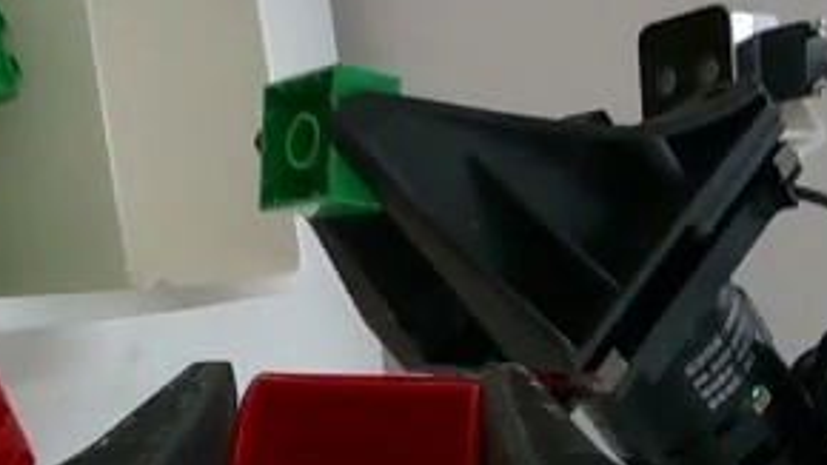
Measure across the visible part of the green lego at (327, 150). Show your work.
Physical size ≈ 3.3 cm
Edge pixels: (322, 211), (334, 66)
Size in the image = sqrt((334 - 322)^2 + (211 - 66)^2) = 145 px
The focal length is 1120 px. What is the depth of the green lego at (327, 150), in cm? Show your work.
Depth = focal length * physical size / size in the image = 1120 * 3.3 / 145 = 25.5 cm
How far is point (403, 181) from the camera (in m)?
0.252
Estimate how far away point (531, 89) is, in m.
0.837
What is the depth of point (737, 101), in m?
0.290
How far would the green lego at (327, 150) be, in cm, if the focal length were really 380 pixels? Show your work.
Depth = focal length * physical size / size in the image = 380 * 3.3 / 145 = 8.6 cm
